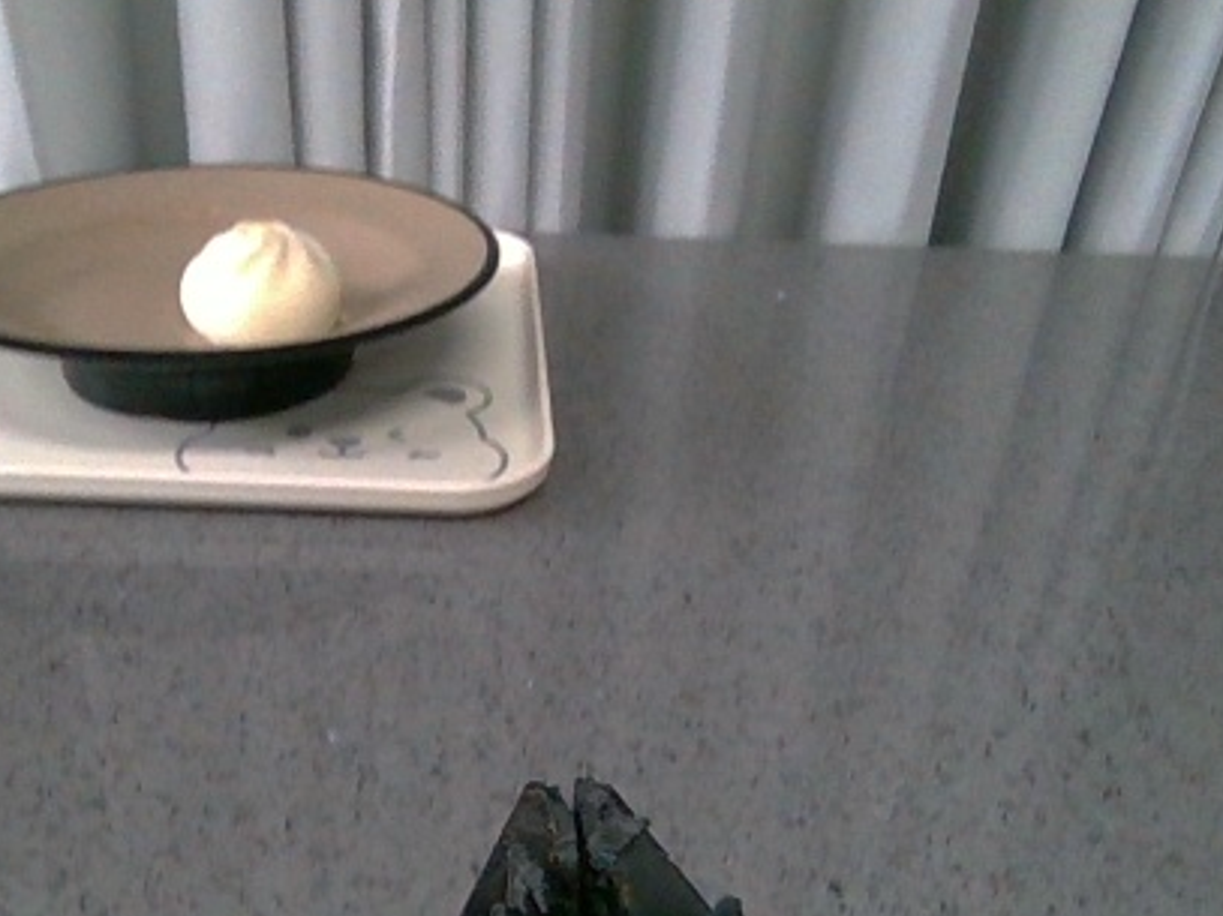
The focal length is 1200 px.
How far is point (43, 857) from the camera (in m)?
0.256
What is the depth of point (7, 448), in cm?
41.5
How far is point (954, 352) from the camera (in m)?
0.526
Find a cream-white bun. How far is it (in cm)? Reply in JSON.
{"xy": [265, 283], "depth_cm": 42.4}
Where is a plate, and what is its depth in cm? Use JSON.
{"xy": [64, 268], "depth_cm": 50.2}
